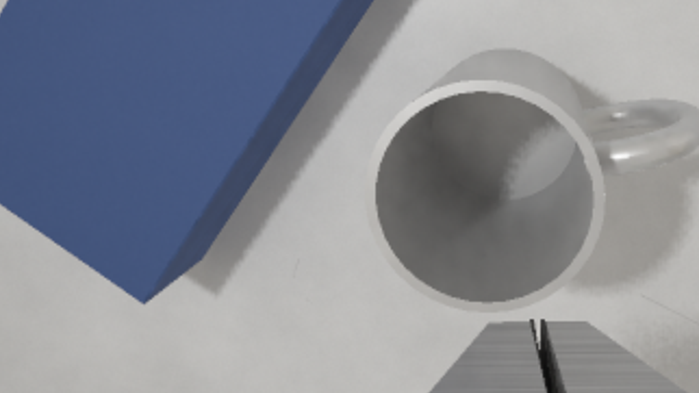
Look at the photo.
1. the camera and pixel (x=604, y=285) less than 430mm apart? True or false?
true
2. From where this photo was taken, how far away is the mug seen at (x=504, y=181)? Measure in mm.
The depth is 294mm.
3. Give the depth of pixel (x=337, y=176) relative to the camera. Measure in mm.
Maybe 317mm.
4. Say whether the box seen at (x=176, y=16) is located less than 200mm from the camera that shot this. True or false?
false
